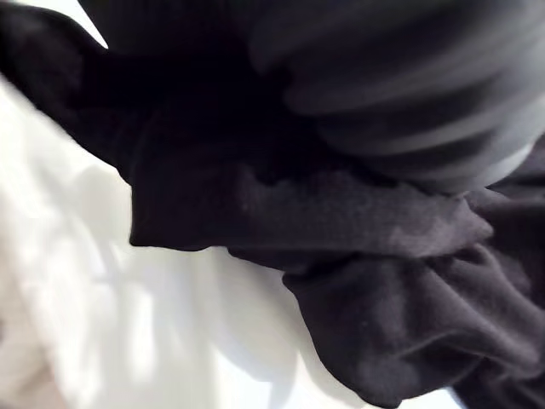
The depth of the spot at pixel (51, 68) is 132 mm.
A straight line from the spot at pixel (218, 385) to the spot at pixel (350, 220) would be 154 mm long.
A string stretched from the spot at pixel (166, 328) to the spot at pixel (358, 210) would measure 147 mm.
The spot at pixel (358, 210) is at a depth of 62 mm.
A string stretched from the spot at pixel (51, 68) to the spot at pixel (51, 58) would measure 5 mm.
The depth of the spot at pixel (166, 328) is 157 mm.
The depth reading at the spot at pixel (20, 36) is 132 mm.
